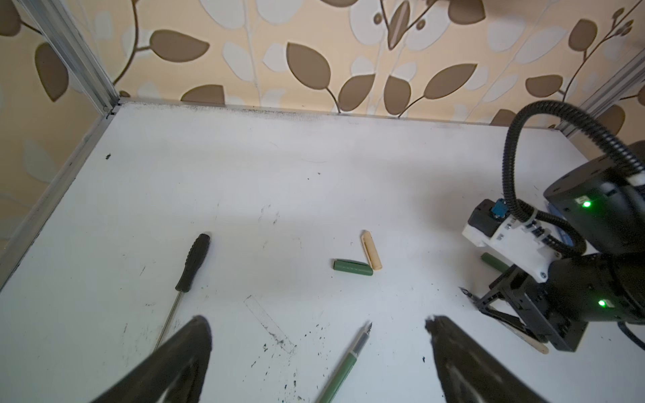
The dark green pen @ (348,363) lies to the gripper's right.
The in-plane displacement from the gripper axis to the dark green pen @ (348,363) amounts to 3.3 centimetres to the right and 19.2 centimetres down.
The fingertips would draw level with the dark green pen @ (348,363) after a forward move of 9.6 centimetres.
